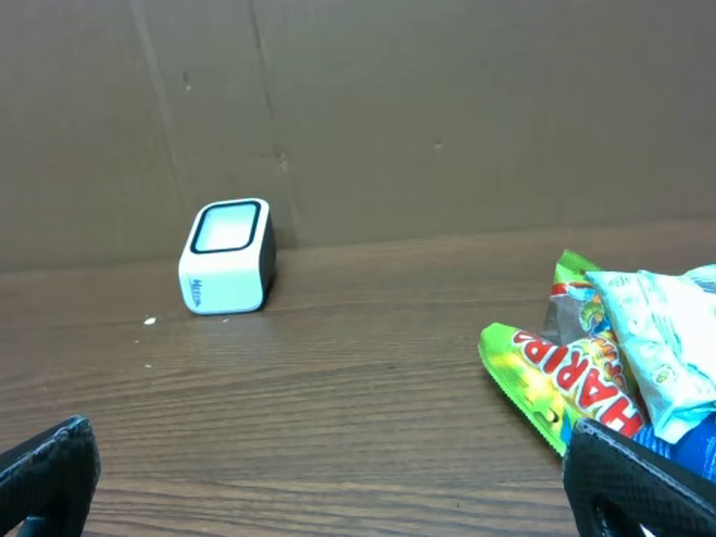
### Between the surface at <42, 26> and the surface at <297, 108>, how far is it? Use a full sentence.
The surface at <42, 26> lies at a distance from the surface at <297, 108> of about 329 millimetres.

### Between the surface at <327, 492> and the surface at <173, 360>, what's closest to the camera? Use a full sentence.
Of the surface at <327, 492> and the surface at <173, 360>, nearest the camera position is the surface at <327, 492>.

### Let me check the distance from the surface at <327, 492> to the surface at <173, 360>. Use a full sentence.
The distance separating the surface at <327, 492> and the surface at <173, 360> is roughly 220 millimetres.

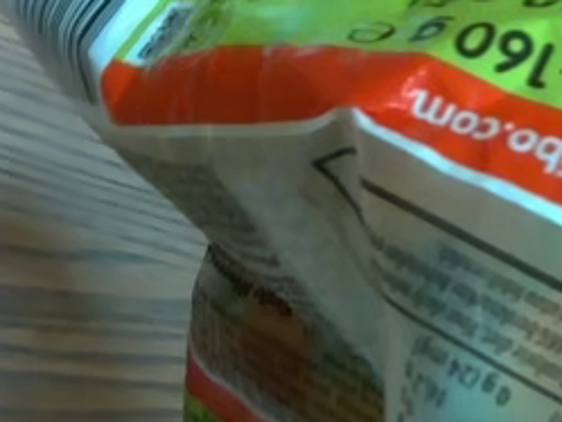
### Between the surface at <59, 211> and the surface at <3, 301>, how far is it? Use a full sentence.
The surface at <59, 211> lies at a distance from the surface at <3, 301> of about 30 millimetres.

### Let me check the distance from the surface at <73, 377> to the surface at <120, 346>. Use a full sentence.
The distance separating the surface at <73, 377> and the surface at <120, 346> is roughly 15 millimetres.

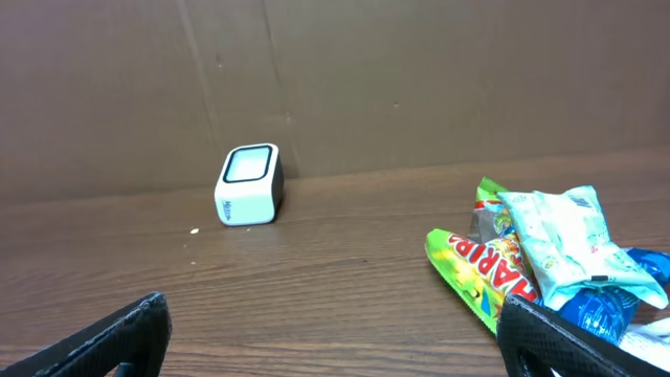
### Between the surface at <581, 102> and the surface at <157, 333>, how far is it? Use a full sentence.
The surface at <581, 102> lies at a distance from the surface at <157, 333> of about 652 millimetres.

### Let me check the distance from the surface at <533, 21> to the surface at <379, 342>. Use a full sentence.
The distance separating the surface at <533, 21> and the surface at <379, 342> is roughly 501 millimetres.

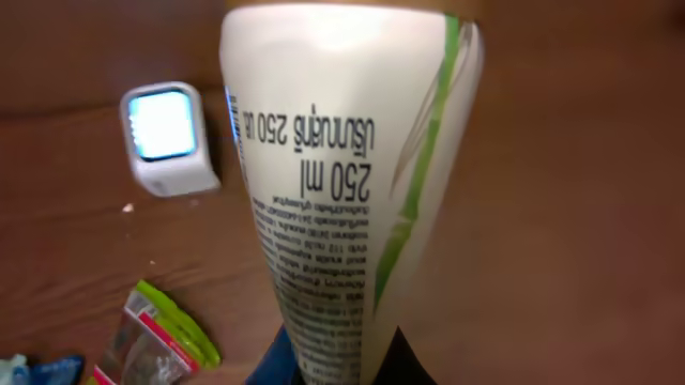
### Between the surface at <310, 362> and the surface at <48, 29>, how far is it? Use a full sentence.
The surface at <310, 362> lies at a distance from the surface at <48, 29> of about 521 millimetres.

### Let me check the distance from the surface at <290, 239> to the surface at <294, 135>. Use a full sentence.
The distance separating the surface at <290, 239> and the surface at <294, 135> is roughly 18 millimetres.

